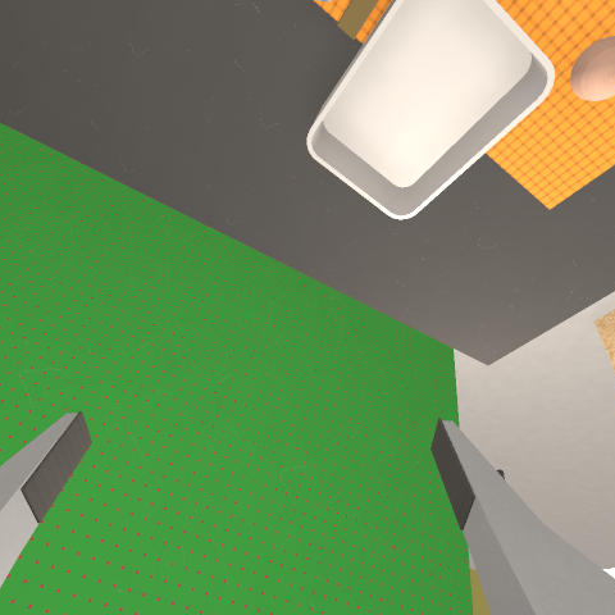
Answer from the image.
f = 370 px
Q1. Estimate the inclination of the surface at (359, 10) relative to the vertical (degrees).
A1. 90

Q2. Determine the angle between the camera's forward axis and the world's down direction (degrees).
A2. 48

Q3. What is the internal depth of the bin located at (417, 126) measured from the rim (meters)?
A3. 0.067

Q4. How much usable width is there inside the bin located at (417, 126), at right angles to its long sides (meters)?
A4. 0.140

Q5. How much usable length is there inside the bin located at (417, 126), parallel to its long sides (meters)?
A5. 0.181

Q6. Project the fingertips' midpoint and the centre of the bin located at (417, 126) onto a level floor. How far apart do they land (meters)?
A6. 0.056

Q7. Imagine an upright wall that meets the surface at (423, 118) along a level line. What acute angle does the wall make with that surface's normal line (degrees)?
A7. 0

